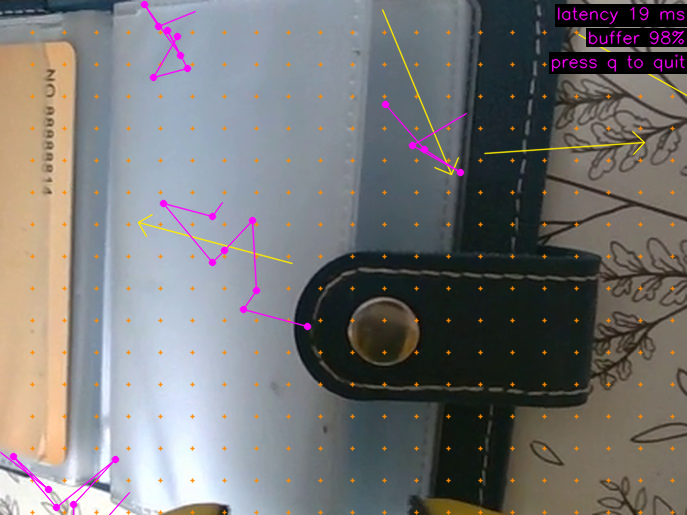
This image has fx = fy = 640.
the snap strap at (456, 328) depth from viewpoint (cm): 8.5
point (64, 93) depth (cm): 12.4
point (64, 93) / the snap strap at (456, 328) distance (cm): 9.0
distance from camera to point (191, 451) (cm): 11.1
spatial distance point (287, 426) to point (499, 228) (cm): 4.5
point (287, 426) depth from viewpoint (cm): 9.9
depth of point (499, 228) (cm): 10.2
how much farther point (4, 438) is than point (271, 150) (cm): 3.5
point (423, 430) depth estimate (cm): 10.6
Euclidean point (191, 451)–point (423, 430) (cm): 4.1
